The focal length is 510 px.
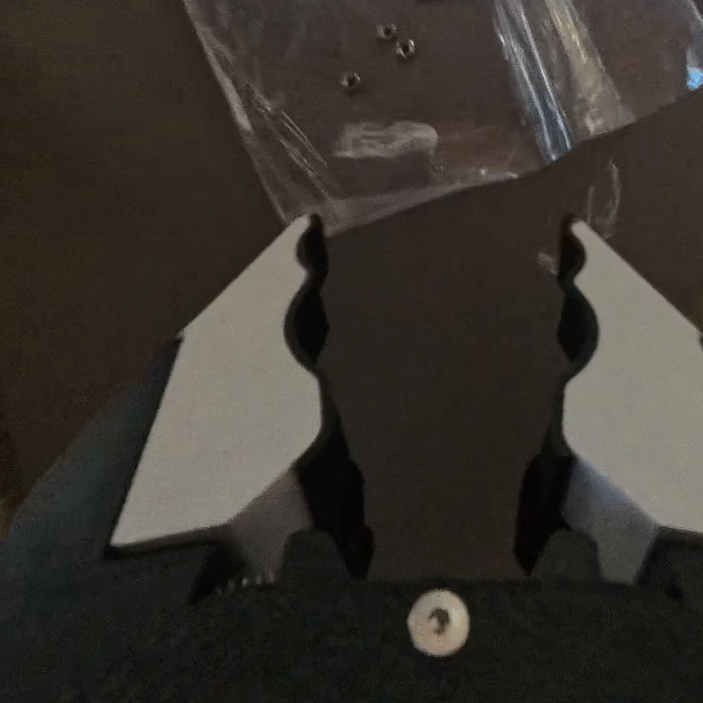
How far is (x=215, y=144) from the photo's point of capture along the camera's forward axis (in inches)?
8.51

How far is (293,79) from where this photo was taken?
0.200 metres

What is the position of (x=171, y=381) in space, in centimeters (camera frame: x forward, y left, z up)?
(9.1, 2.7, -0.3)

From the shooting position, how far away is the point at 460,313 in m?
0.182

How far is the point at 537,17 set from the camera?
0.526ft

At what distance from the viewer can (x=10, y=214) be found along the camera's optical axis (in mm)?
258

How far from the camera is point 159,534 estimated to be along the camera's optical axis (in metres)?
0.071

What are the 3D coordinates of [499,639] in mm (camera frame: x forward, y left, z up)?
(51, -15, -27)

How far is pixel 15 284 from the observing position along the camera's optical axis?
0.850 ft

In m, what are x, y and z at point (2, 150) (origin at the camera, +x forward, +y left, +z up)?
(0.258, 0.155, 0.097)

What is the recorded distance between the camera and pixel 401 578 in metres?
0.198

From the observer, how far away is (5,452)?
26.8cm
